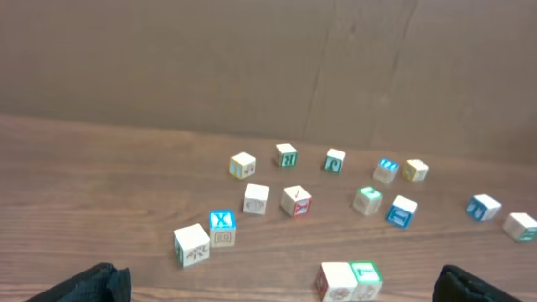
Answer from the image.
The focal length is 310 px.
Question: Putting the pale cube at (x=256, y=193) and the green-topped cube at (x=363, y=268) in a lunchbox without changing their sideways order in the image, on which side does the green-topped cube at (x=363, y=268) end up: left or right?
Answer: right

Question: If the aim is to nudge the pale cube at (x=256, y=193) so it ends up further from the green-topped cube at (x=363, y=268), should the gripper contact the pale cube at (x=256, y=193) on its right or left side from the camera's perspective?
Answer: right

